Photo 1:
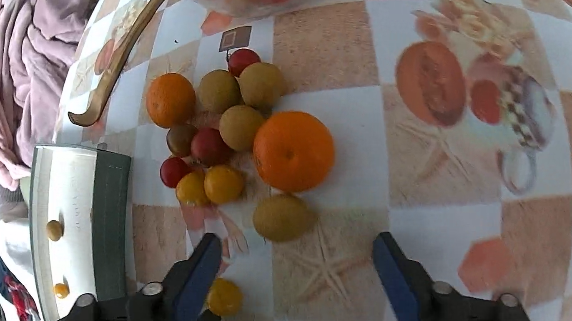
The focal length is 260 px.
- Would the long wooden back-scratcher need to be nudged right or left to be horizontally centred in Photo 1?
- Right.
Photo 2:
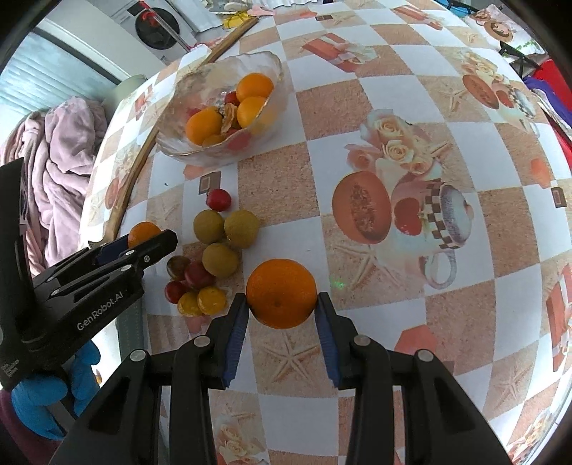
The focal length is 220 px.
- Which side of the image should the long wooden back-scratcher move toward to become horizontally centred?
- Right.
